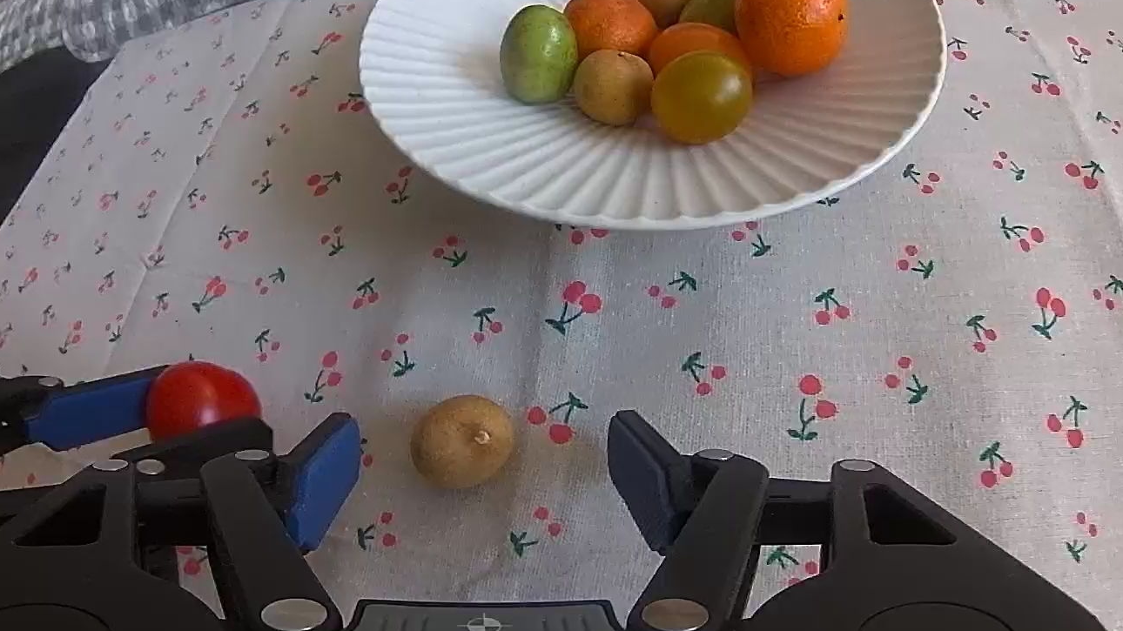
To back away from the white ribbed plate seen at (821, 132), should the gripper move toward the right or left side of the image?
left
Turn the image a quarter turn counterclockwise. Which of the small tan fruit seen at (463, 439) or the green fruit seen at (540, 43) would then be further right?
the small tan fruit
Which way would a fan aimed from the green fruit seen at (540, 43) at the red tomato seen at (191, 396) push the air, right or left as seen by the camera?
left
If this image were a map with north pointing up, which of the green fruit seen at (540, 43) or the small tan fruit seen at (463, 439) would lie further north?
the green fruit
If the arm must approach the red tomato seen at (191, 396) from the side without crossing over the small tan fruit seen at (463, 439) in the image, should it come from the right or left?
left
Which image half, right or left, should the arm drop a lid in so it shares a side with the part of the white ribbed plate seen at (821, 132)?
right
